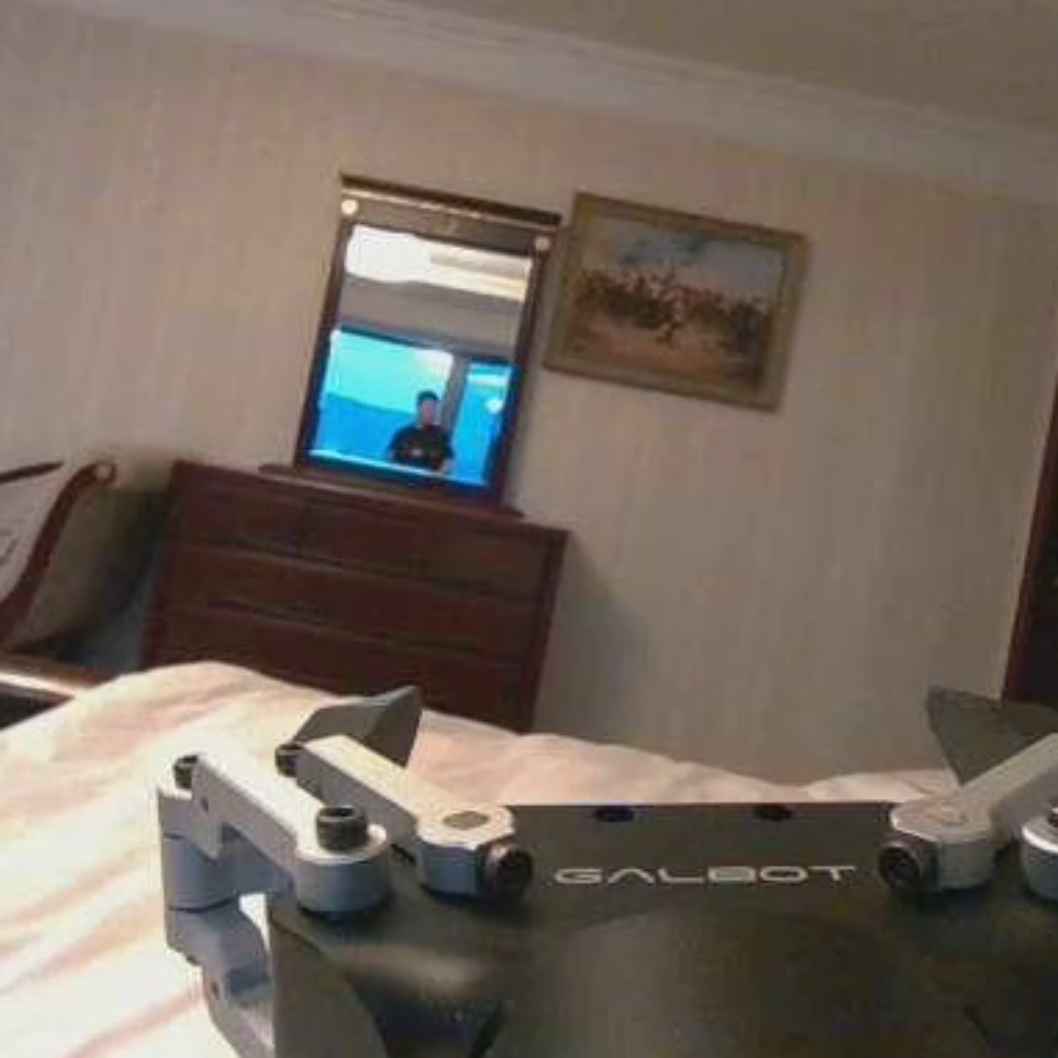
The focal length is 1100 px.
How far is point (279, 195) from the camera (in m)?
3.595
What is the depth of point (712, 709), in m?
3.622
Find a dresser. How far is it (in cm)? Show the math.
Pixel: (354, 590)
Endpoints: (160, 558), (548, 626)
Size in the image = sqrt((548 - 160)^2 + (626 - 558)^2) = 394 px
Real size ≈ 110.7 cm
Distance = focal length * real size / size in the image = 1100 * 110.7 / 394 = 309.1 cm
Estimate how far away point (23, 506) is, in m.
2.985
